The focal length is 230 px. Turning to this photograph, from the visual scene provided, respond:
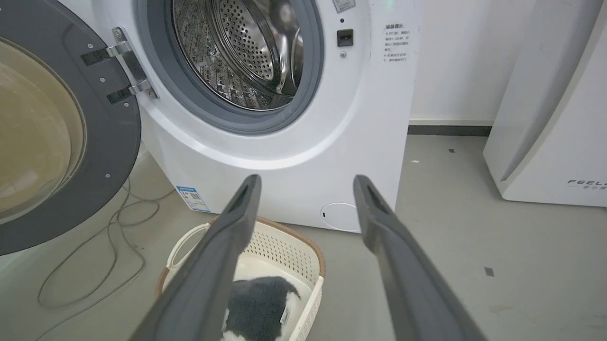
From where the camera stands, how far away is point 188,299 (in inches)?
2.34

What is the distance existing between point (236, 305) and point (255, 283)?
4.8 cm

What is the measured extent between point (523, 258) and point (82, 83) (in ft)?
3.180

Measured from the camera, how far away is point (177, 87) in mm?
473

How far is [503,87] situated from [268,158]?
0.799 m

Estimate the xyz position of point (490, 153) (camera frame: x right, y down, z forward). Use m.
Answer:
(0.571, -0.045, 0.699)

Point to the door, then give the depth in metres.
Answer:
(114, 142), 0.456 metres

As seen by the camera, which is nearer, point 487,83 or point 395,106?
point 395,106

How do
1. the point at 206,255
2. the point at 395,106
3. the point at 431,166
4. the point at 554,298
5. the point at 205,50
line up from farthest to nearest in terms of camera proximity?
1. the point at 431,166
2. the point at 205,50
3. the point at 554,298
4. the point at 395,106
5. the point at 206,255

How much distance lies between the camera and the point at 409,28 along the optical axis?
0.288 m

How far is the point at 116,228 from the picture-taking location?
0.807 meters

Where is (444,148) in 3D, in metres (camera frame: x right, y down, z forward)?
(0.519, -0.072, 0.848)

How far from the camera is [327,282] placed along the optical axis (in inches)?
21.67

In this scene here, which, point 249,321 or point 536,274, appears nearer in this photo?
point 249,321

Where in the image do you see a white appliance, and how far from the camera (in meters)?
[555,118], 0.452 meters

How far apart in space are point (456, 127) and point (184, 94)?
91.1 centimetres

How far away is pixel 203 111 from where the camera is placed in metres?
0.497

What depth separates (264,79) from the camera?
31.88 inches

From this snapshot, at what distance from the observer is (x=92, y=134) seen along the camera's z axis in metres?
0.420
